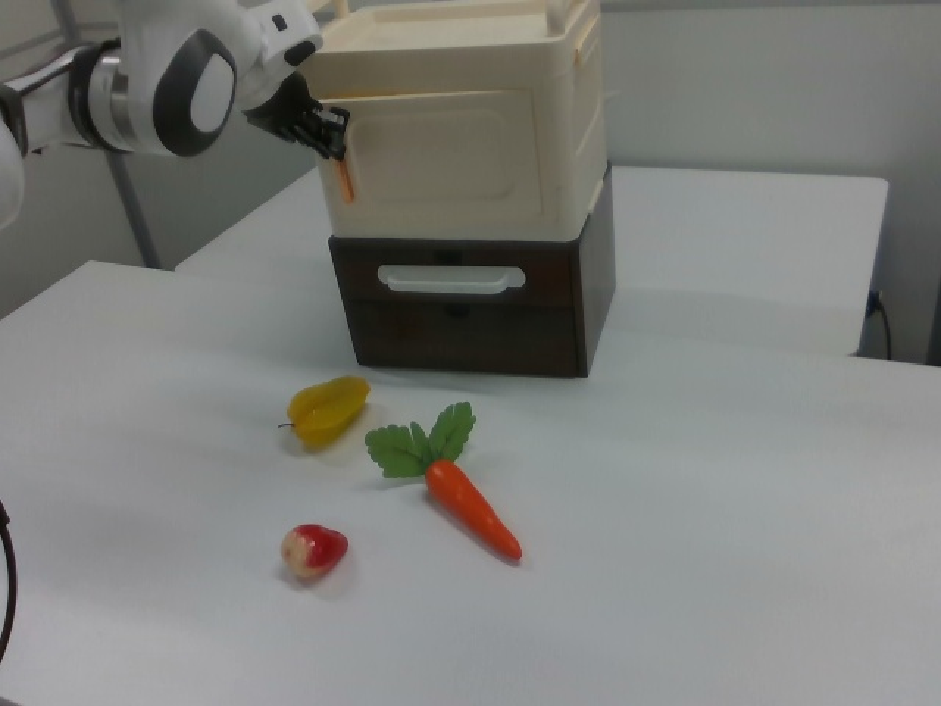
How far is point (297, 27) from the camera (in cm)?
89.8
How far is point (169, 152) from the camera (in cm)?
82.2
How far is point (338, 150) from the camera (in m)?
1.078
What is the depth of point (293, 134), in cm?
103.7
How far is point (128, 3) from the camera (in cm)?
77.2
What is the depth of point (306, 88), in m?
0.974
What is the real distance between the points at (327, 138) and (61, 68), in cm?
31.2
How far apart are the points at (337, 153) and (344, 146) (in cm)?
1.3
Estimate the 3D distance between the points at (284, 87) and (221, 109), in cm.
12.5
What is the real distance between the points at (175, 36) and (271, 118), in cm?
17.8
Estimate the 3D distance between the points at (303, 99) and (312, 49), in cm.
7.2
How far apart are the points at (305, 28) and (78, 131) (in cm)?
24.1
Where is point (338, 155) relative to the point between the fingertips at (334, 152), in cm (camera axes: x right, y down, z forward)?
0.8, 0.7, -1.5
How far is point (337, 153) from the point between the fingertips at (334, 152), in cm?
2.0
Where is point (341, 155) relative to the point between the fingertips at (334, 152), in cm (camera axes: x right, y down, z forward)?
1.2, 0.8, -1.7
